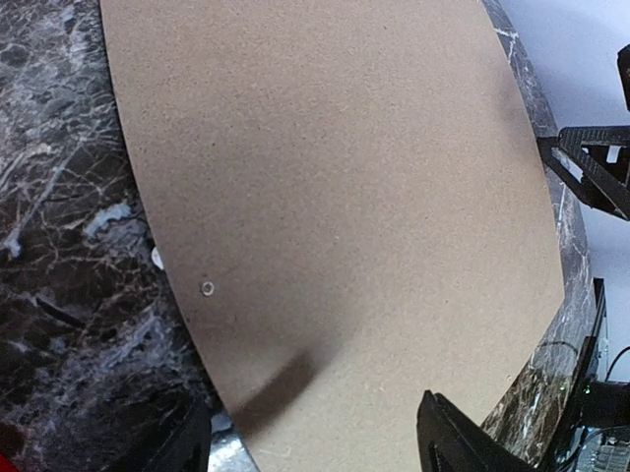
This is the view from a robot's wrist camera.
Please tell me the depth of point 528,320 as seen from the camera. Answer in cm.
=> 20.8 cm
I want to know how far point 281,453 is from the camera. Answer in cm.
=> 10.6 cm
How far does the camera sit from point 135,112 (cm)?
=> 8.8 cm
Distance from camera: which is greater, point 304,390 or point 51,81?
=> point 304,390
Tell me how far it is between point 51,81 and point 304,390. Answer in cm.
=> 13.6 cm
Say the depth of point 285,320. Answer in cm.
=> 11.1 cm
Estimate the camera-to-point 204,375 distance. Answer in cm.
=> 9.8 cm
